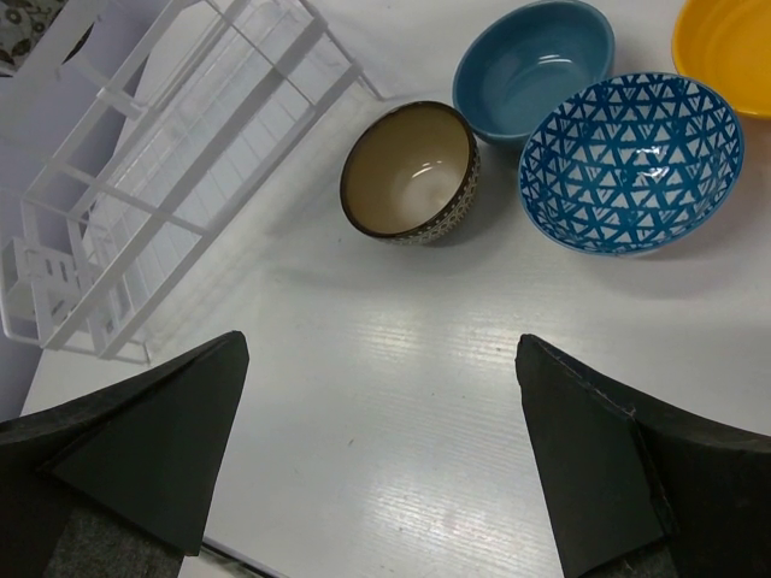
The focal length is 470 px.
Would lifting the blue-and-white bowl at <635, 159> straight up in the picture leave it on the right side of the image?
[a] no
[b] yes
[b] yes
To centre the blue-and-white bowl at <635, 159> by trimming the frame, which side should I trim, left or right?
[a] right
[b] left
[b] left
